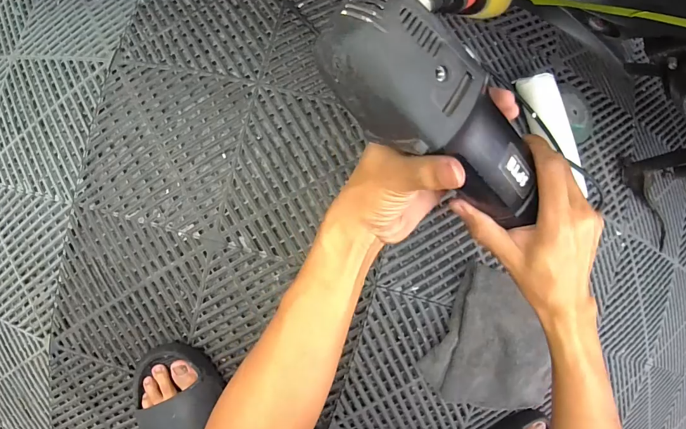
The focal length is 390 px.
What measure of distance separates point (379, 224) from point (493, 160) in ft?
0.312

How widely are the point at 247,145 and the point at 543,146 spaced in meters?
0.326

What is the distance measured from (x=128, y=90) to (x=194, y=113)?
3.87 inches

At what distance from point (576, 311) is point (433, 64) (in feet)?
0.696

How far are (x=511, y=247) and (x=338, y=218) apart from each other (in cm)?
13.0

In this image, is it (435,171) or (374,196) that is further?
(374,196)

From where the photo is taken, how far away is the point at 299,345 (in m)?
0.272

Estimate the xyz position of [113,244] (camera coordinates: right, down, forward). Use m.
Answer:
(-0.283, 0.031, 0.423)

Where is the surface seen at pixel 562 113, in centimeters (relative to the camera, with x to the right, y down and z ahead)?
(29.4, -14.1, 44.8)

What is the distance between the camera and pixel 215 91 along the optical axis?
0.449 metres

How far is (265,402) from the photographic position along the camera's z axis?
25.2 centimetres

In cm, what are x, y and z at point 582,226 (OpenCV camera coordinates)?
(17.2, 0.2, 24.1)

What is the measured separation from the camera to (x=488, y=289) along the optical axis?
0.453 metres

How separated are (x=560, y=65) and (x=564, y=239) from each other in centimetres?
41.9

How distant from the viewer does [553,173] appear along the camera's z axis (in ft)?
0.778

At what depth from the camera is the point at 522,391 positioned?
46.5 centimetres

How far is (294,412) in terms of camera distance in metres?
0.267

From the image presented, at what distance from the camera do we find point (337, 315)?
0.286 m

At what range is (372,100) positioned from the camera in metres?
0.197
